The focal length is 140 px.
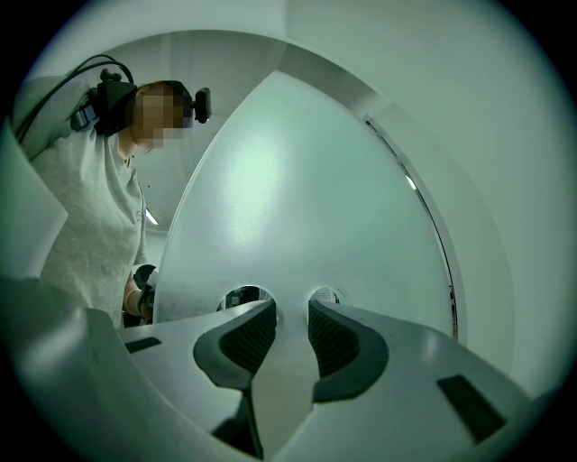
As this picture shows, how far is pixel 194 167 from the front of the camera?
232.3 cm

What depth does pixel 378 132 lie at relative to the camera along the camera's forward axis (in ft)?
2.575

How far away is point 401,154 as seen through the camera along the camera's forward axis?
61.7 cm
